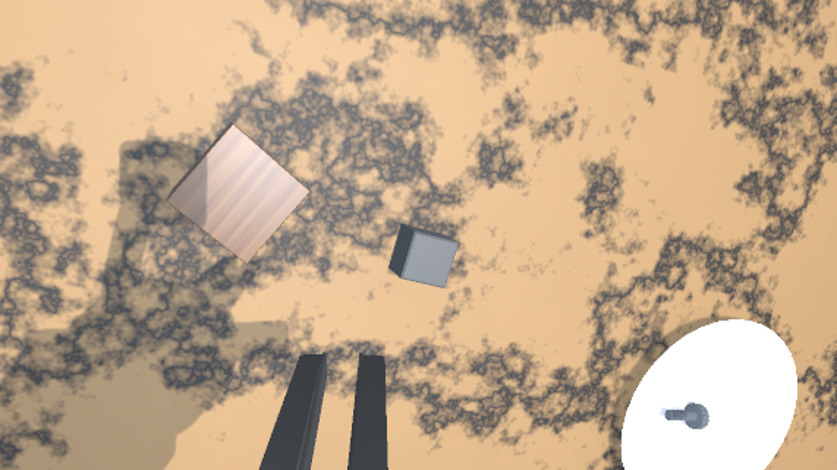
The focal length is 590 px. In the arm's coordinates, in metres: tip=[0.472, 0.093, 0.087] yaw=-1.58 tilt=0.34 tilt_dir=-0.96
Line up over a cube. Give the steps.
Cube: pixel (238, 194)
Spot straight below the gripper: (271, 218)
Error right in the image ≈ -0.014 m
Error up in the image ≈ 0.012 m
Image right, in the arm's axes = (cos(yaw), sin(yaw)) = (cos(-1.58), sin(-1.58)) = (-0.009, -1.000)
Image up, in the arm's axes = (-sin(yaw), cos(yaw)) = (1.000, -0.009)
Move = error right × image right + error up × image up = -0.014 × (-0.009, -1.000) + 0.012 × (1.000, -0.009) = (0.012, 0.014) m
New position = tip + move = (0.472, 0.093) + (0.012, 0.014) = (0.484, 0.107) m
Length of the move = √(0.012² + 0.014²) = 0.018 m
Lined up before the move (within 0.02 m)? 0.018 < 0.02, so yes
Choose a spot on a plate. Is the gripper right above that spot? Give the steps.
Plate: pixel (736, 403)
Spot straight below the gripper: (271, 218)
Error right in the image ≈ 0.353 m
Error up in the image ≈ -0.164 m
Image right, in the arm's axes = (cos(yaw), sin(yaw)) = (cos(-1.58), sin(-1.58)) = (-0.009, -1.000)
Image up, in the arm's axes = (-sin(yaw), cos(yaw)) = (1.000, -0.009)
Move = error right × image right + error up × image up = 0.353 × (-0.009, -1.000) + (-0.164) × (1.000, -0.009) = (-0.167, -0.352) m
New position = tip + move = (0.472, 0.093) + (-0.167, -0.352) = (0.305, -0.259) m
Length of the move = √((-0.167)² + (-0.352)²) = 0.390 m
Lined up (within 0.02 m)? 0.390 ≥ 0.02, so no
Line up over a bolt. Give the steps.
Bolt: pixel (691, 415)
Spot straight below the gripper: (271, 218)
Error right in the image ≈ 0.298 m
Error up in the image ≈ -0.159 m
Image right, in the arm's axes = (cos(yaw), sin(yaw)) = (cos(-1.58), sin(-1.58)) = (-0.009, -1.000)
Image up, in the arm's axes = (-sin(yaw), cos(yaw)) = (1.000, -0.009)
Move = error right × image right + error up × image up = 0.298 × (-0.009, -1.000) + (-0.159) × (1.000, -0.009) = (-0.162, -0.297) m
New position = tip + move = (0.472, 0.093) + (-0.162, -0.297) = (0.310, -0.204) m
Length of the move = √((-0.162)² + (-0.297)²) = 0.338 m
Lined up before the move (within 0.02 m)? 0.338 ≥ 0.02, so no
